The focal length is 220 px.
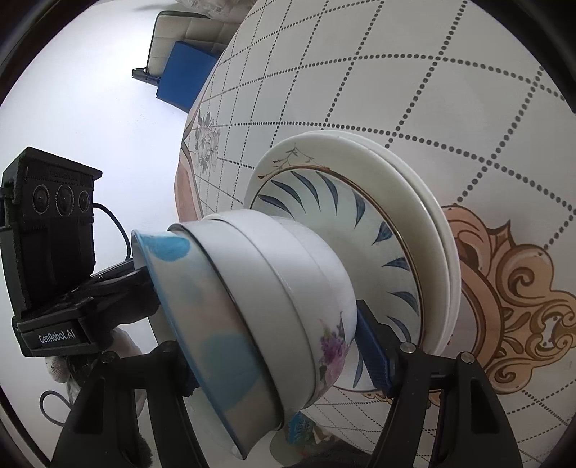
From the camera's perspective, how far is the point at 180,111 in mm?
791

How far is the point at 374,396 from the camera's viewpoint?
0.596ft

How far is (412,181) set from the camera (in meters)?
0.082

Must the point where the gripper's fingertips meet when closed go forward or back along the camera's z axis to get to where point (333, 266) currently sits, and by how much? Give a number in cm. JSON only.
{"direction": "back", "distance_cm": 2.3}

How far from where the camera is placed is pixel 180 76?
0.641 metres

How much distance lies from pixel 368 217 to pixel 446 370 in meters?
0.089

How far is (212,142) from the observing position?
34.6 centimetres

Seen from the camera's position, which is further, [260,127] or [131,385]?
[260,127]

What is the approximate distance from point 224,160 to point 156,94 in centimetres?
83.5

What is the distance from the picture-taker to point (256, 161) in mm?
248

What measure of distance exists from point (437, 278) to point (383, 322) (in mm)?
64

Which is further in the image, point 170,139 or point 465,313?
point 170,139

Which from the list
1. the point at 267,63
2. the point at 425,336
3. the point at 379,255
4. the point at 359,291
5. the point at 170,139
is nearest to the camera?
the point at 425,336

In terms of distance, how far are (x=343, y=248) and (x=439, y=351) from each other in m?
0.091

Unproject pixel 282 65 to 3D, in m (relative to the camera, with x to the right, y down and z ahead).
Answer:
(-0.003, -0.174, 0.165)

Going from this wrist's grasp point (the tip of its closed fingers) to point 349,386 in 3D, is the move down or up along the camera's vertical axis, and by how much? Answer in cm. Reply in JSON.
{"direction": "down", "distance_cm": 7.4}

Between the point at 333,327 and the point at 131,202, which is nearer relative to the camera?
the point at 333,327

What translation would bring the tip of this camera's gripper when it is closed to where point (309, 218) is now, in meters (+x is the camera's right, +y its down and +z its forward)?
(0.016, -0.056, 0.037)

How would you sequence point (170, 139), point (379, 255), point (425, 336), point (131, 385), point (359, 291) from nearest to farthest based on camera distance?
point (131, 385) → point (425, 336) → point (379, 255) → point (359, 291) → point (170, 139)

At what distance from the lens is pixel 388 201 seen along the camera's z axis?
0.088m

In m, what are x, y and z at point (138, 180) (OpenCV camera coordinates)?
(-0.572, -0.250, 0.700)

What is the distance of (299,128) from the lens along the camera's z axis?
0.176m

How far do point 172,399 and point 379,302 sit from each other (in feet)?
0.408

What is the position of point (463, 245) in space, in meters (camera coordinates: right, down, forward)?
(0.100, 0.000, 0.096)

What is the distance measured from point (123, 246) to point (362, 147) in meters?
0.853

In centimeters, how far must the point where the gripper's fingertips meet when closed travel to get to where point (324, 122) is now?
13.7

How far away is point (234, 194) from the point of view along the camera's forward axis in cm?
32.3
